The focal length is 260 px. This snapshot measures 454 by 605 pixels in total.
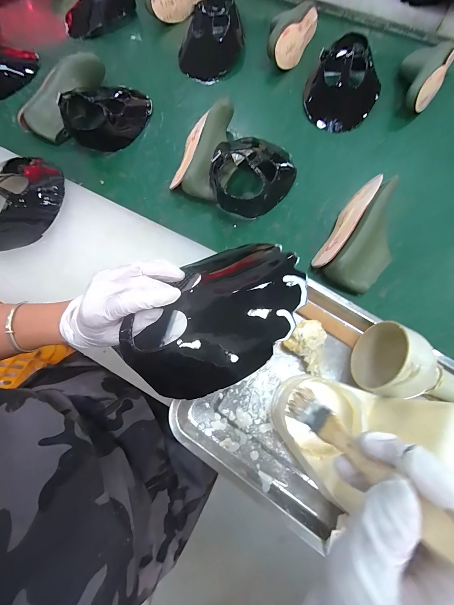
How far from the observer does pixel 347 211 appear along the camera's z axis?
1.530 feet

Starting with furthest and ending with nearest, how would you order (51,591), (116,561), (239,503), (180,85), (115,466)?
(239,503)
(180,85)
(115,466)
(116,561)
(51,591)

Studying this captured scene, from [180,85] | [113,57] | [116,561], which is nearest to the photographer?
[116,561]

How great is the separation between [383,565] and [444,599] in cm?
2.1

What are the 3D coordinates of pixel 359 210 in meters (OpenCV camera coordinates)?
(0.229, -0.158, 0.440)

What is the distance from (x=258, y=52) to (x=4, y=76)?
2.180 ft

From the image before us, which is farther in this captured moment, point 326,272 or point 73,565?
point 326,272

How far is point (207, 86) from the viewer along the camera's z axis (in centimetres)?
63.5

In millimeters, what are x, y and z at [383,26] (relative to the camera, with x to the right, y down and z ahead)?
(410, -722, 671)

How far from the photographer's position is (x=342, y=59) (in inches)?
21.92

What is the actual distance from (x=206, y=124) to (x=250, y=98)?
0.708ft

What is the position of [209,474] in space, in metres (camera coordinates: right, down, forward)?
(-0.032, 0.309, 0.461)

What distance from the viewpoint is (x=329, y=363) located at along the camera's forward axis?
37.1 centimetres

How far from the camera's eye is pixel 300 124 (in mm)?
590

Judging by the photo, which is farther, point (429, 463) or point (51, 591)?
point (51, 591)

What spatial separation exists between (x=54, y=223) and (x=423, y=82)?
30.74 inches

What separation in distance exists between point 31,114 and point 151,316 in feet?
2.171

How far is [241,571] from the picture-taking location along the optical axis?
0.941 m

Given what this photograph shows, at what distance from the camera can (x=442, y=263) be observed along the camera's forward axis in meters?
0.476

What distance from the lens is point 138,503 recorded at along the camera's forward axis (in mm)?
326

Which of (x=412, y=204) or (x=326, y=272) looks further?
(x=412, y=204)

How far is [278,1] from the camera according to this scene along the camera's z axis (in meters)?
0.712

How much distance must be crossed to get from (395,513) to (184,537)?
0.441 m
